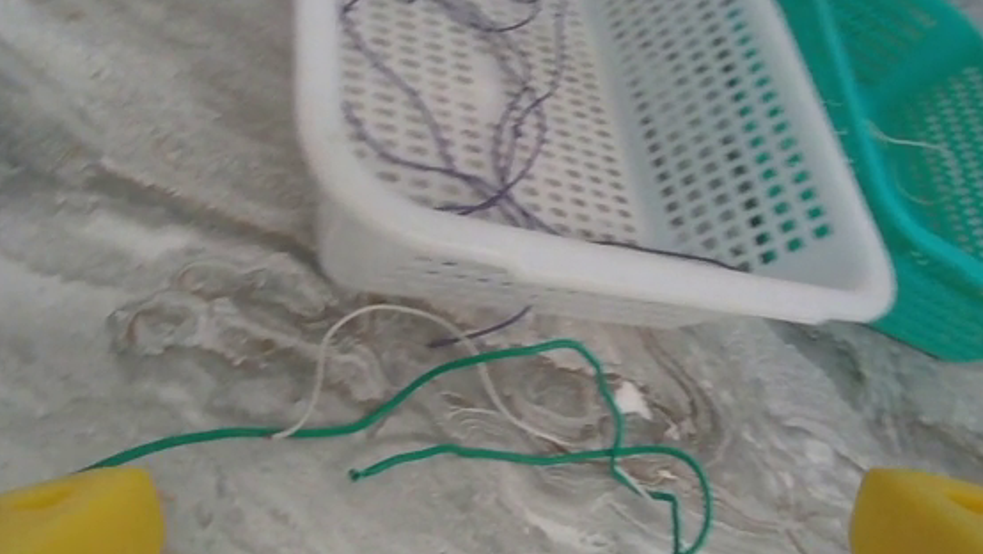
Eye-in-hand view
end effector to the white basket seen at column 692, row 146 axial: 30.9 centimeters.
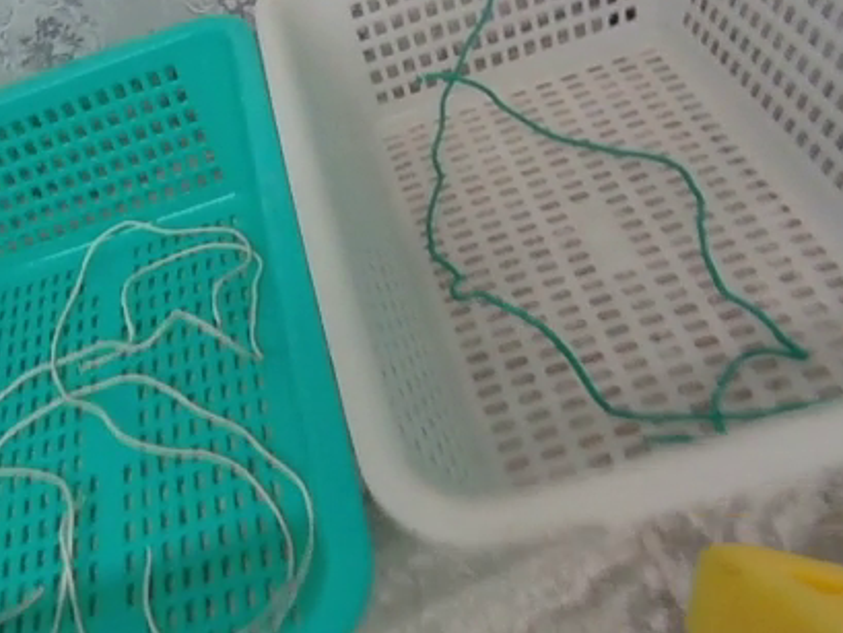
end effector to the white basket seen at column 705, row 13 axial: 39.4 centimeters.
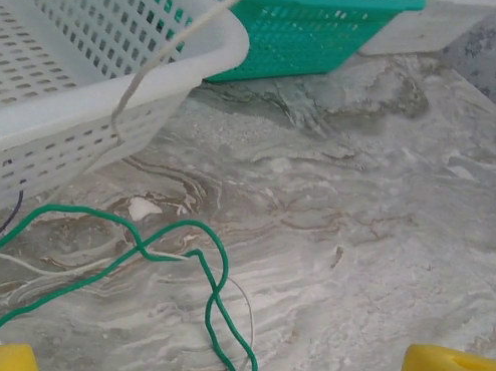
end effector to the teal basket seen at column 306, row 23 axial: 30.1 centimeters.
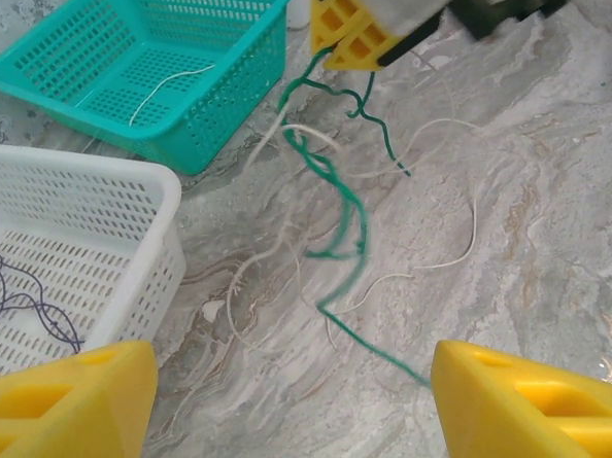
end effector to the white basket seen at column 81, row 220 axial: 29.4 centimeters.
